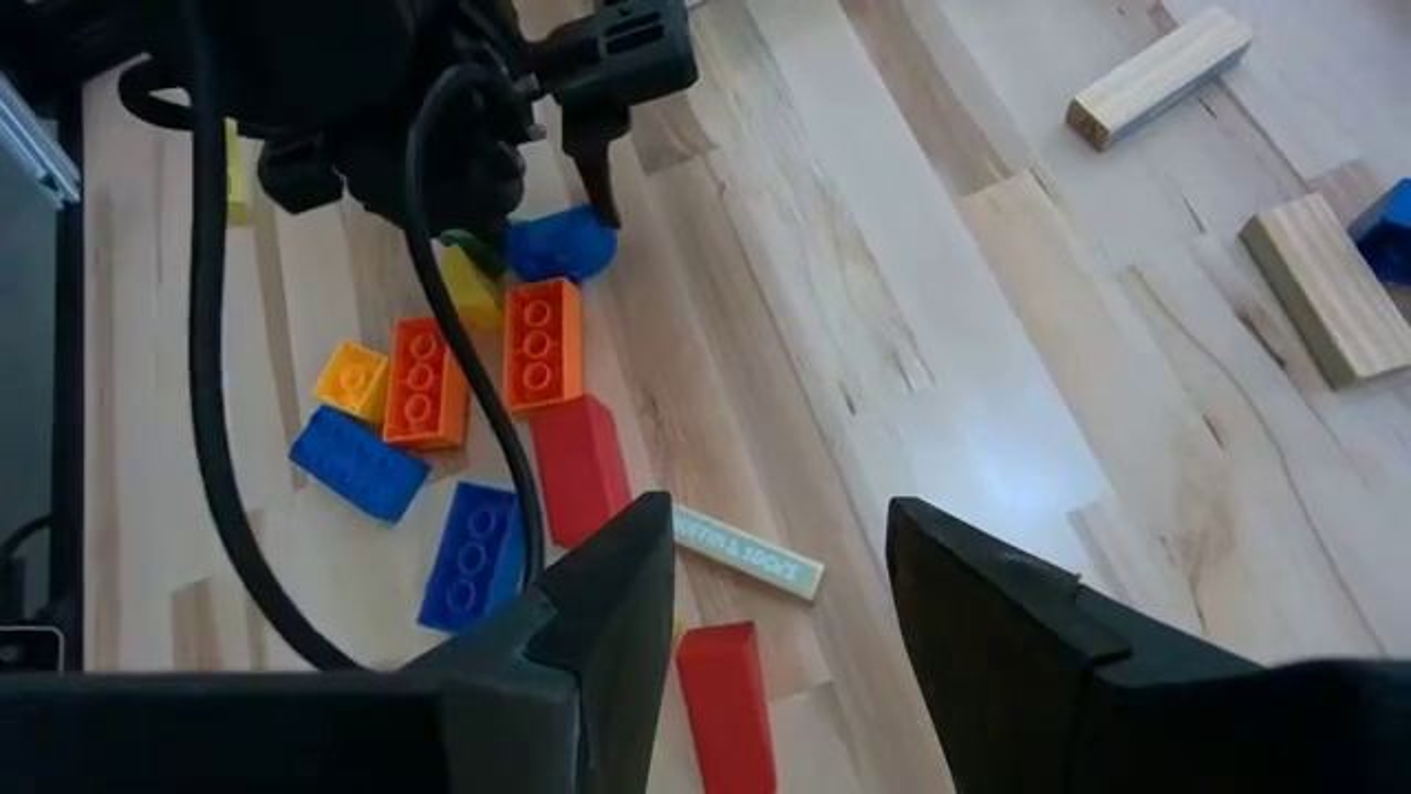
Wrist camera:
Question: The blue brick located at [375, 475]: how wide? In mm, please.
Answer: about 32 mm

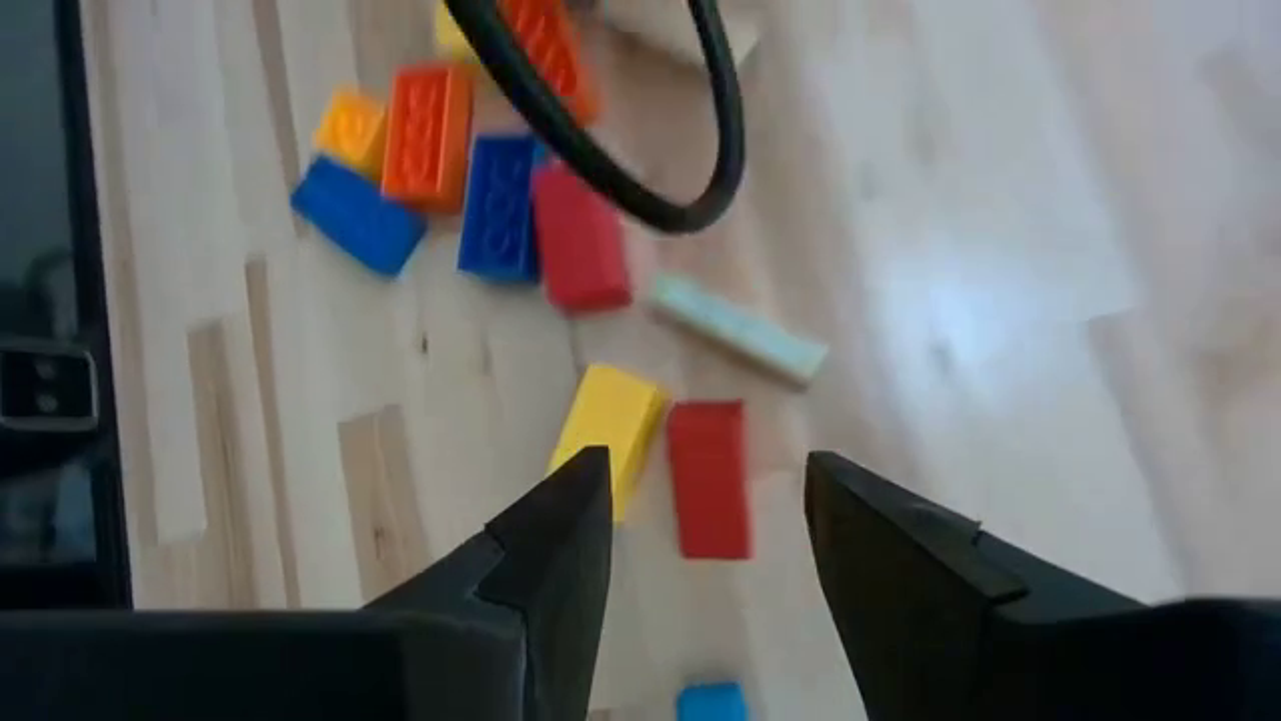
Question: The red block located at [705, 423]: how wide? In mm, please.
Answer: about 28 mm

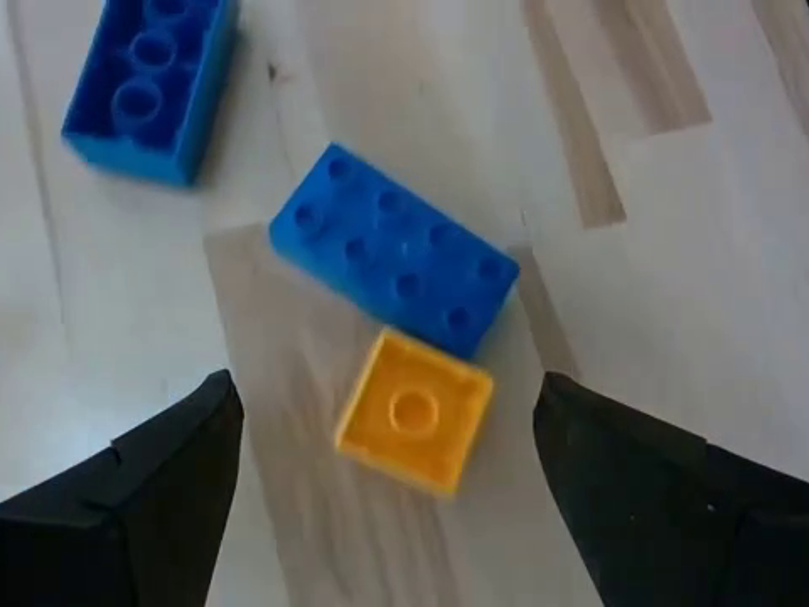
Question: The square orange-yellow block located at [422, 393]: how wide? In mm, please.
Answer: about 35 mm

